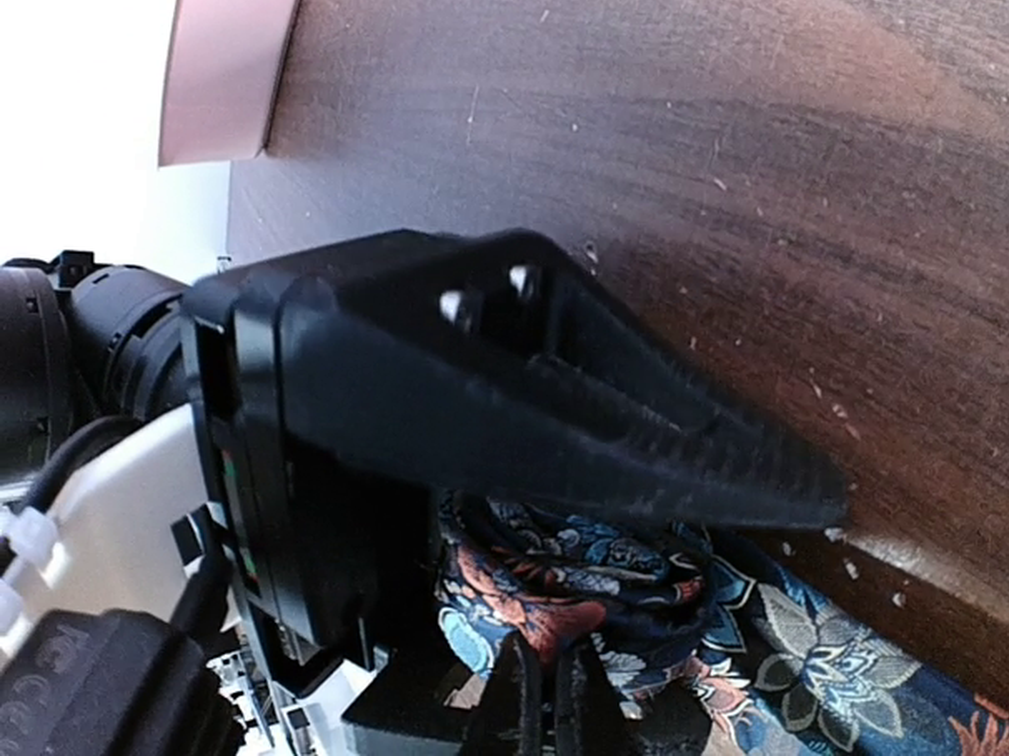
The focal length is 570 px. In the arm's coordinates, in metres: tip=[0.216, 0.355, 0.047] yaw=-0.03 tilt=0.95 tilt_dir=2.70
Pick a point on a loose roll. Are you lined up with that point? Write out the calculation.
Loose roll: pixel (666, 573)
Going straight down, the gripper lands at: (676, 593)
Error right in the image ~ 0.014 m
Error up in the image ~ 0.017 m
Image right, in the arm's axes = (cos(yaw), sin(yaw)) = (cos(-0.03), sin(-0.03)) = (1.000, -0.030)
Image up, in the arm's axes = (-sin(yaw), cos(yaw)) = (0.030, 1.000)
Move = error right * image right + error up * image up = 0.014 * (1.000, -0.030) + 0.017 * (0.030, 1.000) = (0.015, 0.017) m
Goal = tip + move = (0.216, 0.355) + (0.015, 0.017) = (0.231, 0.372) m
Distance to move = sqrt(0.015**2 + 0.017**2) = 0.023 m
Lined up (within 0.02 m)? 0.023 >= 0.02, so no
